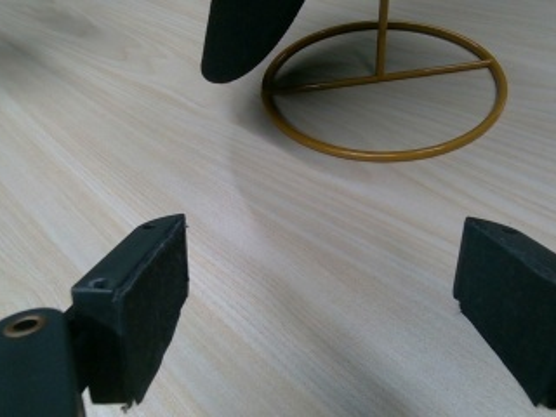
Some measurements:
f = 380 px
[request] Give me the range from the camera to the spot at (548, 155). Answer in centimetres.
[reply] Approx. 19 cm.
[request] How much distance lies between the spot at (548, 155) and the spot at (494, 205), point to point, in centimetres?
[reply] Approx. 5 cm.
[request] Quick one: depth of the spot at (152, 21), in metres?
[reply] Approx. 0.36 m.
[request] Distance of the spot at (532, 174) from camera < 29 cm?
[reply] Yes.
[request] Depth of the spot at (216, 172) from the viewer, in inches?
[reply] Approx. 8 in.
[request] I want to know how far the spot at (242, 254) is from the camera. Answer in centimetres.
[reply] Approx. 18 cm.
